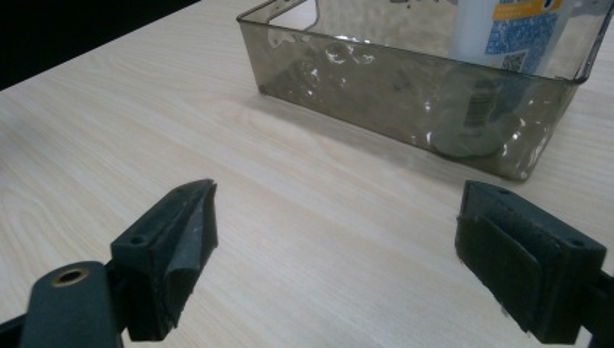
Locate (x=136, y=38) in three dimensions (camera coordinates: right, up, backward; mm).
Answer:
(-277, 221, -511)

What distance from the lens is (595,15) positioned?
0.789ft

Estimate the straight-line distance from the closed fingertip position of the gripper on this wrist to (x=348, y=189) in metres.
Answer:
0.12

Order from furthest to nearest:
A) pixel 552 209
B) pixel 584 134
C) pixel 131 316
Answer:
pixel 584 134, pixel 552 209, pixel 131 316

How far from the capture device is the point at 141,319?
0.07 metres

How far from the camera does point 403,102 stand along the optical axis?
0.728 feet

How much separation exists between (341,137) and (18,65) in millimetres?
601

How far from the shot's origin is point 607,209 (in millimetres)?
189

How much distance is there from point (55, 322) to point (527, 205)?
100mm

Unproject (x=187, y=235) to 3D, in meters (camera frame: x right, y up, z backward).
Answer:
(-0.029, -0.015, -0.078)

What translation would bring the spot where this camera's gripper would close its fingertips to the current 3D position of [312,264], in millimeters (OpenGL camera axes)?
(-5, -48, -77)

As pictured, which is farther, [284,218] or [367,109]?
[367,109]

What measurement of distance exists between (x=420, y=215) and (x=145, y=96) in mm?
332

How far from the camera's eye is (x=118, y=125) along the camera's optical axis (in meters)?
0.33

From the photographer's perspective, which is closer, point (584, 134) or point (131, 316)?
point (131, 316)

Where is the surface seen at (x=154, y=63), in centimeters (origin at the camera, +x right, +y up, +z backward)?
(-20.9, 15.2, -43.1)

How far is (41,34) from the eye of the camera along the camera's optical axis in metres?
0.55

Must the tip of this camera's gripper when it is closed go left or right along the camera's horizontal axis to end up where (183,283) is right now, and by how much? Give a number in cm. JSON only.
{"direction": "left", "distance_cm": 3.9}

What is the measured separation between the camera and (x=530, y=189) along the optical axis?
20.5cm

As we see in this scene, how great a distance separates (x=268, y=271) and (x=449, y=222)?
116mm

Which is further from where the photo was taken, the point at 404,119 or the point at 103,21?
the point at 103,21

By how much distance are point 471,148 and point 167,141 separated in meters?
0.26

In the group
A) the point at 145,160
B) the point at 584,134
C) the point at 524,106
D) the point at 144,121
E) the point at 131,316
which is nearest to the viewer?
the point at 131,316

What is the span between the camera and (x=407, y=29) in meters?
0.34

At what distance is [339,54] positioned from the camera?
230mm

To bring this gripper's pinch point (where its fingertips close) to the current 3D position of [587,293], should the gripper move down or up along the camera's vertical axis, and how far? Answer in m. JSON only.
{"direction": "down", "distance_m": 0.018}

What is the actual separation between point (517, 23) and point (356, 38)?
252 millimetres
